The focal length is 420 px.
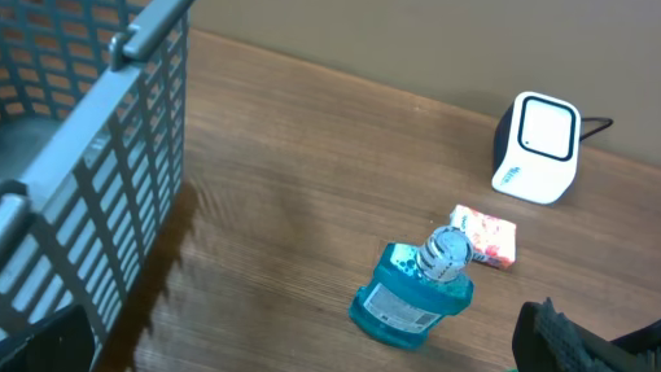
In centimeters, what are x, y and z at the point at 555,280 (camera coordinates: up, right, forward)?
(-11.2, 26.5, 51.3)

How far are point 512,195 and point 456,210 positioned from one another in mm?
116

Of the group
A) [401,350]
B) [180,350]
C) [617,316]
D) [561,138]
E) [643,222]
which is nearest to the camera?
[180,350]

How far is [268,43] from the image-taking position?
2.228 ft

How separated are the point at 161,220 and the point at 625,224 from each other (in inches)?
23.33

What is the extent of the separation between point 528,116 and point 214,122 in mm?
415

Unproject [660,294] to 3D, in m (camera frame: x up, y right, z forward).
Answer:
(-0.131, 0.397, 0.529)

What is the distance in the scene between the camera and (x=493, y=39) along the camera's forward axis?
594 mm

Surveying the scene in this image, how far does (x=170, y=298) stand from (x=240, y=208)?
0.128 m

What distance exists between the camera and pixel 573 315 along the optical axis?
48.9cm

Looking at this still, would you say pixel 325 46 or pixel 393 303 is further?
pixel 325 46

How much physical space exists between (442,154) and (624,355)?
54.8 cm

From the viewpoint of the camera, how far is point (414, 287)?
0.328 m

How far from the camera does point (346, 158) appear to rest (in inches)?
22.33

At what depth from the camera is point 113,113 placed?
19.0 centimetres

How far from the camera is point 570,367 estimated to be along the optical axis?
0.079 m

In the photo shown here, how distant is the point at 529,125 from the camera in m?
0.555

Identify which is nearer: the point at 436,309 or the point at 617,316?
the point at 436,309

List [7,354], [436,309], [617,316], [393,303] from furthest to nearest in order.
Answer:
[617,316] → [393,303] → [436,309] → [7,354]

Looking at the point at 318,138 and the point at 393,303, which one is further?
the point at 318,138

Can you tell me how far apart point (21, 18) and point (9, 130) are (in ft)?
0.470

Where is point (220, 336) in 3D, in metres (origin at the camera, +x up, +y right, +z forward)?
(-0.145, -0.106, 0.401)

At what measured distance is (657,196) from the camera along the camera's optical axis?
0.633 meters
